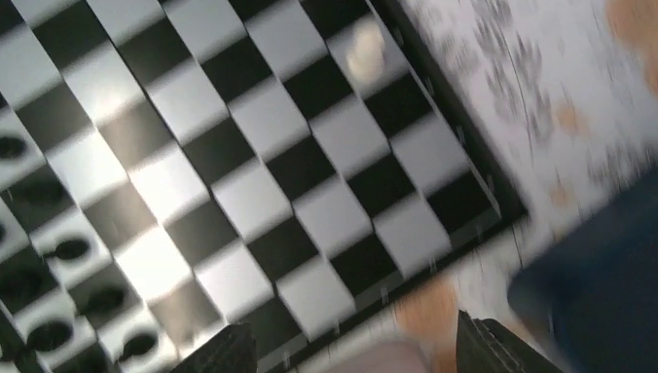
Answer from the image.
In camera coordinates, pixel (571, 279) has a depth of 19 centimetres.
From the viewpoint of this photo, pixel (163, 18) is 23 centimetres away.
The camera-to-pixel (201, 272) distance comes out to 23 centimetres.
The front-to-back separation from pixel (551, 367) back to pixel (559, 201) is 18 centimetres.
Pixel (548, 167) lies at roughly 24 centimetres from the camera.
